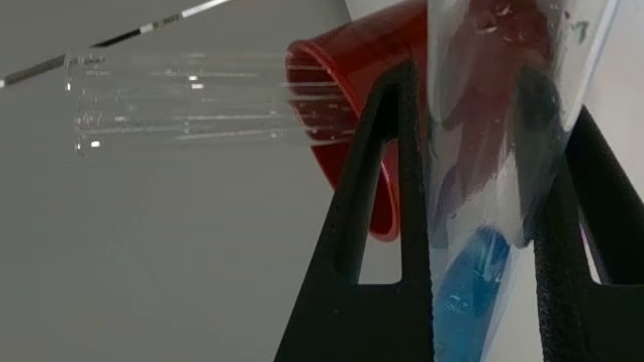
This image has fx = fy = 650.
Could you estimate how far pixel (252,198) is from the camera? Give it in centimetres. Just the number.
43.5
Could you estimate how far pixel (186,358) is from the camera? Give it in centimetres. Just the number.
44.4
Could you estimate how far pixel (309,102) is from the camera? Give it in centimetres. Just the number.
26.8
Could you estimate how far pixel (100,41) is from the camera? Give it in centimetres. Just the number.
38.3
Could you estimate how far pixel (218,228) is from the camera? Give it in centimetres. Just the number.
43.2
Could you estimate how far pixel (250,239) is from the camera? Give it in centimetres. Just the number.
44.1
